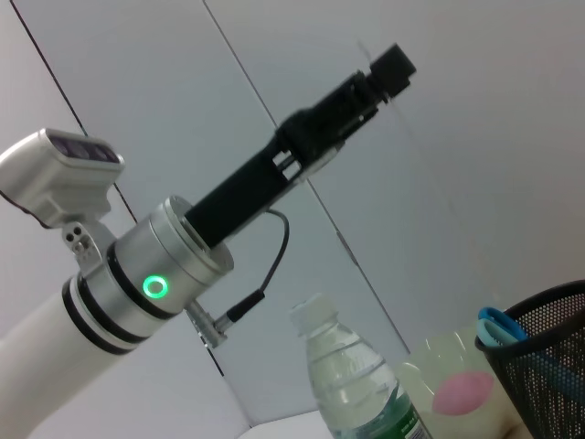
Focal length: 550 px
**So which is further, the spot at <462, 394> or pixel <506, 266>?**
pixel <506, 266>

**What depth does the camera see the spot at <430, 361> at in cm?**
59.9 centimeters

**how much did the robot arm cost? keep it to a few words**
can't tell from the photo

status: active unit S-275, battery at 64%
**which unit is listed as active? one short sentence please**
the active unit is S-275.

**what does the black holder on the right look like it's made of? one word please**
mesh

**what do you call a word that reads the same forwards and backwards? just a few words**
a palindrome

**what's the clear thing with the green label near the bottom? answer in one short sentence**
it's a plastic bottle.

